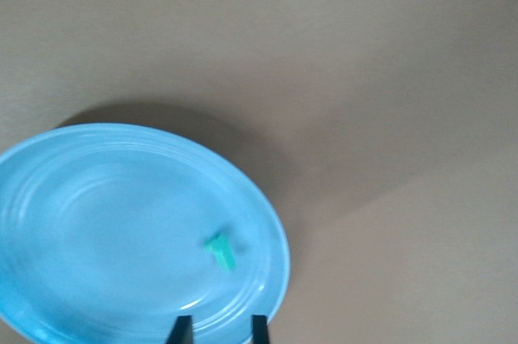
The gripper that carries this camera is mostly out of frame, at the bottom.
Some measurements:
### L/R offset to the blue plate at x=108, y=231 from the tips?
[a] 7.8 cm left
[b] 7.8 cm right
a

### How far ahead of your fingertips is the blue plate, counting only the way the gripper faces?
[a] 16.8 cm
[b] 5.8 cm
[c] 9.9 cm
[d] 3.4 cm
b

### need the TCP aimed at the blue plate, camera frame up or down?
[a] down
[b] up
b

